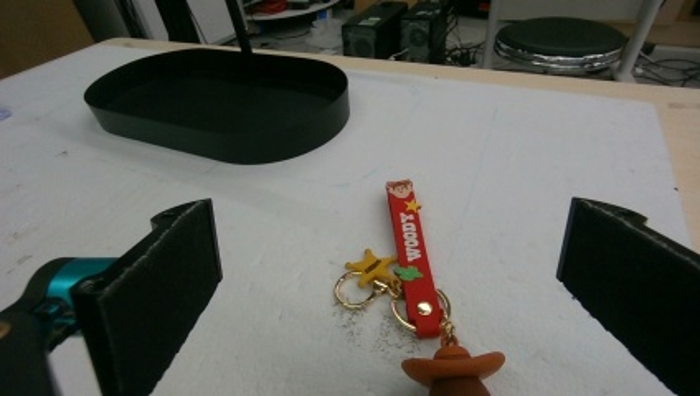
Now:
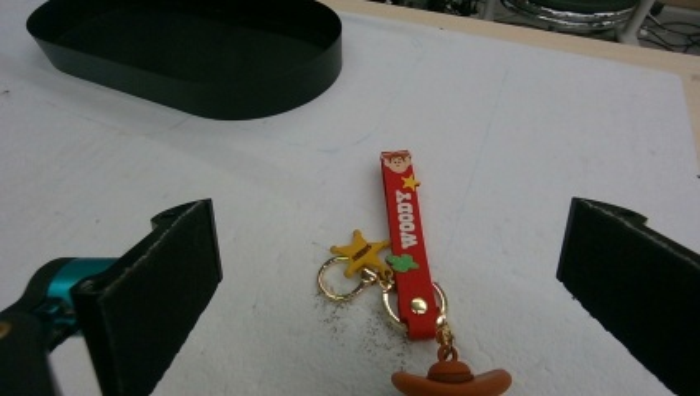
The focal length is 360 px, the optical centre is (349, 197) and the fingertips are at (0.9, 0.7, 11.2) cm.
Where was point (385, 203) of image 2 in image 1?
[391, 225]
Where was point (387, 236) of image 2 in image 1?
[394, 252]
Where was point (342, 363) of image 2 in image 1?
[359, 361]
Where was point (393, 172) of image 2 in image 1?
[397, 198]
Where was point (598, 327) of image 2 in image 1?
[597, 327]
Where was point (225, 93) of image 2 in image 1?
[250, 141]
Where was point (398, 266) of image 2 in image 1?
[405, 276]
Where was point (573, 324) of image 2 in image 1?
[566, 320]
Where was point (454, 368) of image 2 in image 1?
[455, 351]
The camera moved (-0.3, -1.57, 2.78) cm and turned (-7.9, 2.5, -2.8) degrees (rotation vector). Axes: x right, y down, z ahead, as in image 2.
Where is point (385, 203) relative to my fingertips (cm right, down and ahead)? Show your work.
In image 1: (391, 225)
Lens distortion: small
Without the rotation = (391, 225) rotated by (7.9, -2.5, 2.8) degrees = (375, 177)
Shift in y = 177 - 203 = -26 px
Pixels from centre = 177 - 197 = -20 px
Depth = (focal length * move down - pixels from centre * move ahead) / shift = (360 * (-1.57) - (-20) * 2.78) / (-26) = (-565.2 - (-55.6)) / (-26) = -509.6 / (-26) = 19.6 cm
Right of the camera = (x - centre x) * depth / focal length = (385 - 349) * 19.6 / 360 = 2.0 cm
Down from the camera = (y - centre y) * depth / focal length = (203 - 197) * 19.6 / 360 = 0.3 cm
Offset = (right, down, depth) - fingertips = (2.0, 0.3, 19.6) - (0.9, 0.7, 11.2) = (1.1, -0.4, 8.4) cm
Is that point where the fingertips would close? no
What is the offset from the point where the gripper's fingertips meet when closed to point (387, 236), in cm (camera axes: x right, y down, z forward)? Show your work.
In image 1: (394, 252)
Lens distortion: small
Without the rotation = (394, 252) rotated by (7.9, -2.5, 2.8) degrees = (376, 204)
Shift in y = 204 - 236 = -32 px
Pixels from centre = 204 - 197 = 7 px
Depth = (focal length * move down - pixels from centre * move ahead) / shift = (360 * (-1.57) - 7 * 2.78) / (-32) = (-565.2 - 19.46) / (-32) = -584.66 / (-32) = 18.3 cm
Right of the camera = (x - centre x) * depth / focal length = (387 - 349) * 18.3 / 360 = 1.9 cm
Down from the camera = (y - centre y) * depth / focal length = (236 - 197) * 18.3 / 360 = 2.0 cm
Offset = (right, down, depth) - fingertips = (1.9, 2.0, 18.3) - (0.9, 0.7, 11.2) = (1.0, 1.3, 7.1) cm
Is that point where the fingertips would close? no
